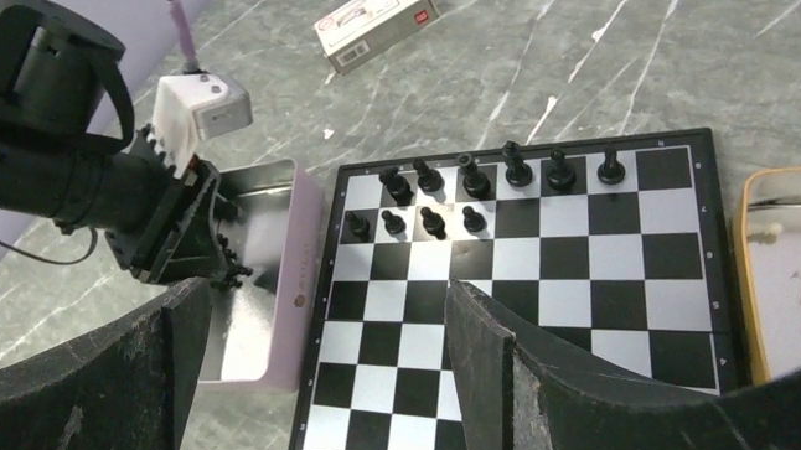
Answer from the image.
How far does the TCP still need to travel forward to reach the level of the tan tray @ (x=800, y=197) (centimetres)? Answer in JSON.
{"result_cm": 14.3}
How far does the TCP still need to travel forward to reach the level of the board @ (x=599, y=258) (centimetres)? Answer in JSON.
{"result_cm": 13.0}
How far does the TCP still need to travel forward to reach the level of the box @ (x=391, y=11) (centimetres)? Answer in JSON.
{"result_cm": 40.8}
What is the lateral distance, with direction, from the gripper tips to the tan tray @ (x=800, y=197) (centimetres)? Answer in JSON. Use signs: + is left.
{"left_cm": -28.3}
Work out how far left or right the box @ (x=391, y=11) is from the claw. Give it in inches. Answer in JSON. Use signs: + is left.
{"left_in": -1.8}
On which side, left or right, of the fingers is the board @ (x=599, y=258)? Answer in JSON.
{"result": "right"}
